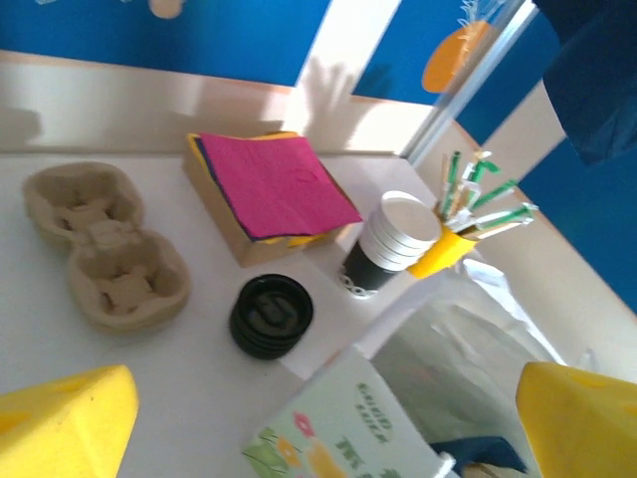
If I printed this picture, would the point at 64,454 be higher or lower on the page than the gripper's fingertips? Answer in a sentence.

In the picture, the point at 64,454 appears lower than the gripper's fingertips.

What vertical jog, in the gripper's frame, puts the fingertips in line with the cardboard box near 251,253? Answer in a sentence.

The gripper's vertical error to the cardboard box near 251,253, expressed in its own frame, is 0.17 m down.

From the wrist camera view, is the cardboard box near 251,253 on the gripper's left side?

Yes.

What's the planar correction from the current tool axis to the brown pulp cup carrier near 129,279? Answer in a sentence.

Aligning the claw with the brown pulp cup carrier near 129,279 in the gripper frame takes 0.21 m left and 0.15 m down.

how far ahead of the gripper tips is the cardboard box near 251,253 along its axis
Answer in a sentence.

Projected onto the approach axis, the distance from the fingertips to the cardboard box near 251,253 comes to 0.39 m.

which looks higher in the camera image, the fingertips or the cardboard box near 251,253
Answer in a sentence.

The cardboard box near 251,253 is higher in the camera image.

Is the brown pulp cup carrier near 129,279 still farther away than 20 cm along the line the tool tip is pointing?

Yes.

